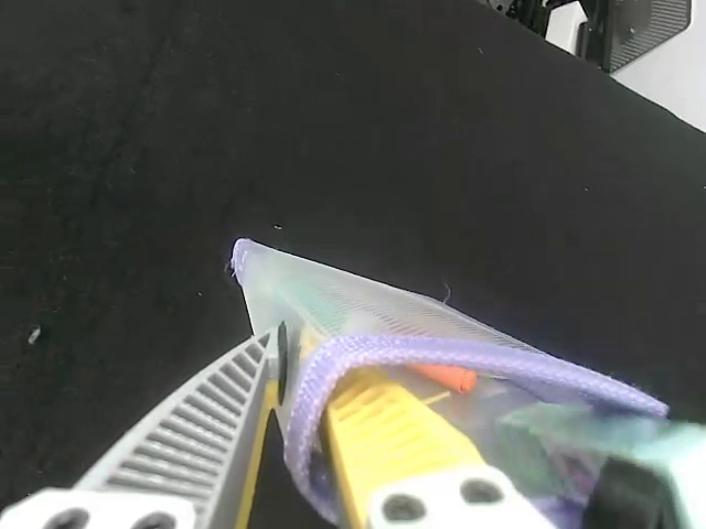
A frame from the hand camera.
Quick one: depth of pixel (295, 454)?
Approx. 10.4cm
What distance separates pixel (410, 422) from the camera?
Approx. 9.1cm
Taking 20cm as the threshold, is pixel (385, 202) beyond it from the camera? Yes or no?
Yes
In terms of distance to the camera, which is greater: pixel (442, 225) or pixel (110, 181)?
Pixel (442, 225)
